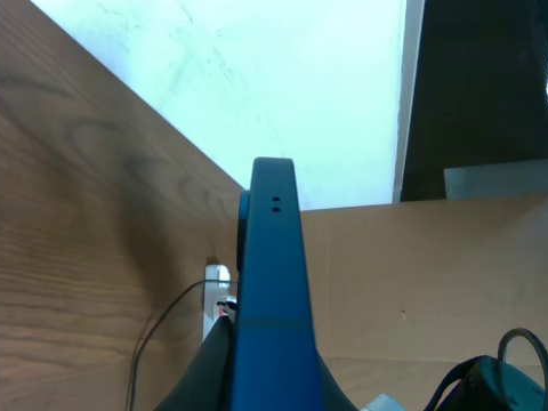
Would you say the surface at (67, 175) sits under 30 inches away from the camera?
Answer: Yes
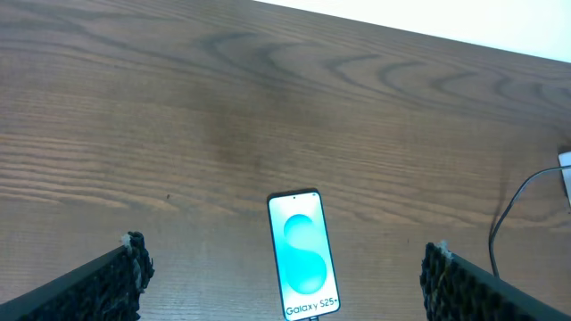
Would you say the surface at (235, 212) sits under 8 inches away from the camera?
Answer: No
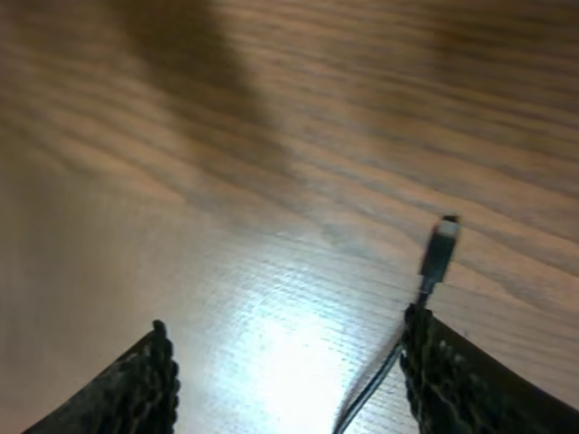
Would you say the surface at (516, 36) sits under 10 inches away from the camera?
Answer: Yes
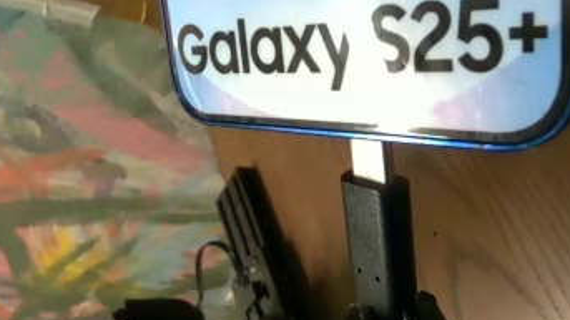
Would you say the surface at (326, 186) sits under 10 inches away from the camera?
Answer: No
